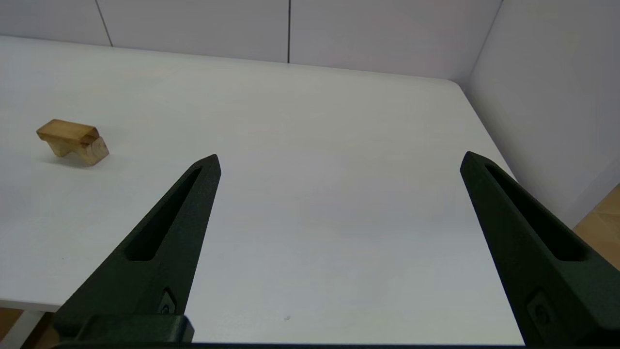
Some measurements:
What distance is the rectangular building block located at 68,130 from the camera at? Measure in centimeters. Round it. Roughly 38cm.
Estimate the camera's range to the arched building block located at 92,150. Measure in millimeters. Looks like 382mm.
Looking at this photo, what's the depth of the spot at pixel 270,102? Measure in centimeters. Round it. It's roughly 54cm from the lens.
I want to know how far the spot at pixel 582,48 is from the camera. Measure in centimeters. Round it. Its depth is about 37cm.
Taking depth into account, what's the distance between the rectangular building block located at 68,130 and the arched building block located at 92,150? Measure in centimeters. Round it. Just about 4cm.
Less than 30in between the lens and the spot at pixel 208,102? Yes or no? yes
